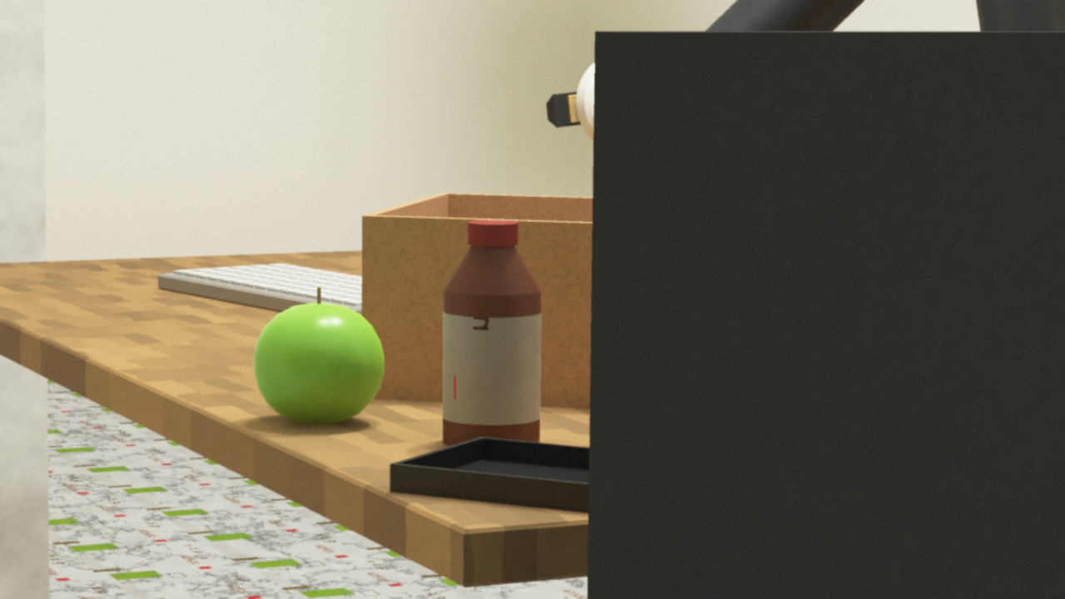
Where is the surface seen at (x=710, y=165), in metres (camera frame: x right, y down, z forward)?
(0.079, -0.059, 1.273)

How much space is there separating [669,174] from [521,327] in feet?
1.398

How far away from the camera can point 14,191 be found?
303.8cm

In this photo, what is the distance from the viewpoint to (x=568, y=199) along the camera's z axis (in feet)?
6.662

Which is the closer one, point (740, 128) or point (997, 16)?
point (740, 128)

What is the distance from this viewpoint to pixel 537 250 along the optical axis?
6.037 ft

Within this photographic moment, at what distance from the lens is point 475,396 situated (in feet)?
5.511

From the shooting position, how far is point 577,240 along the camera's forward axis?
1.833 metres

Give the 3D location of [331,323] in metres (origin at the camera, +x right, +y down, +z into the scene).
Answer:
(-0.122, 0.014, 1.742)

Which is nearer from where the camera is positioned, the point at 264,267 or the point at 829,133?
the point at 829,133

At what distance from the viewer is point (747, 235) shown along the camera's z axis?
1.285 meters

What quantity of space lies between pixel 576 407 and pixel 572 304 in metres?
0.066

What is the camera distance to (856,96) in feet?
4.267

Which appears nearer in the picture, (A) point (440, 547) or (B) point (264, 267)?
(A) point (440, 547)

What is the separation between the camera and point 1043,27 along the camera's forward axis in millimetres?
2094

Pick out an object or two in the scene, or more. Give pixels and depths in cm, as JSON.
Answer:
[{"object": "bottle", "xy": [492, 340], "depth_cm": 167.4}]

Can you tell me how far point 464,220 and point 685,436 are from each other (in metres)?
0.588

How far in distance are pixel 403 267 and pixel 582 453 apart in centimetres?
30.1
